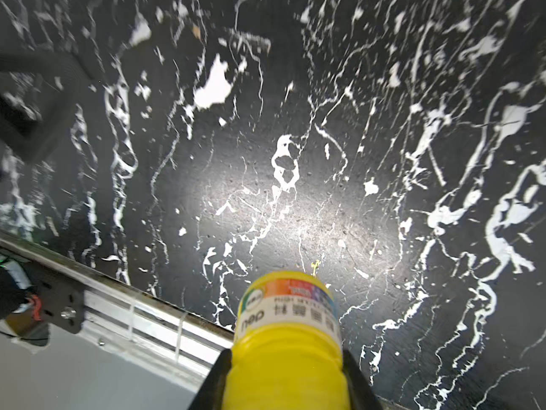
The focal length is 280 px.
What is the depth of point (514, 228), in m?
0.20
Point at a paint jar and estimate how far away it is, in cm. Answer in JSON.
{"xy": [285, 399], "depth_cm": 6.3}
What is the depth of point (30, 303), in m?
0.34
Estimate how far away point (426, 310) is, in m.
0.24
